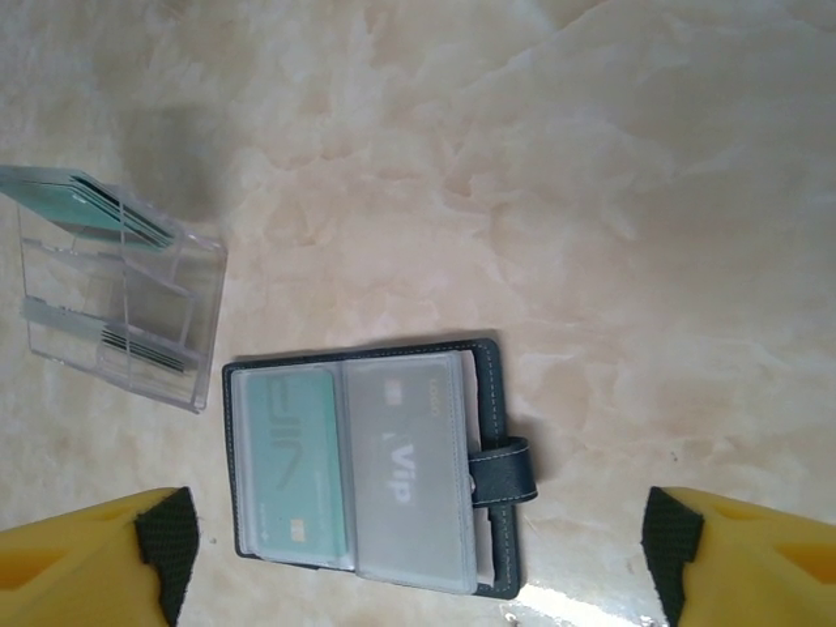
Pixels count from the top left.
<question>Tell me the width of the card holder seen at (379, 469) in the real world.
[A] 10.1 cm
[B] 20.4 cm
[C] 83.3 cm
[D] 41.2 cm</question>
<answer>[A]</answer>
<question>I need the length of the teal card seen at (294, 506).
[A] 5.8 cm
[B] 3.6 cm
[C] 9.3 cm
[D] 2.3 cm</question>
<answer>[C]</answer>
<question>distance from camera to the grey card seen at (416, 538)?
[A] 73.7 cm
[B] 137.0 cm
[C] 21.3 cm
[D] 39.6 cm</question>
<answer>[C]</answer>
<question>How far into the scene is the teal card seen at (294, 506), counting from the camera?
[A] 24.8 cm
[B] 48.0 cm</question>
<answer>[A]</answer>
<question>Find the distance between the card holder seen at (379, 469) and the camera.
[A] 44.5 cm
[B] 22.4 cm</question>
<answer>[B]</answer>
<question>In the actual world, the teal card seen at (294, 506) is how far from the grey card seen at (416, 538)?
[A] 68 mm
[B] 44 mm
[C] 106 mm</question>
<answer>[A]</answer>
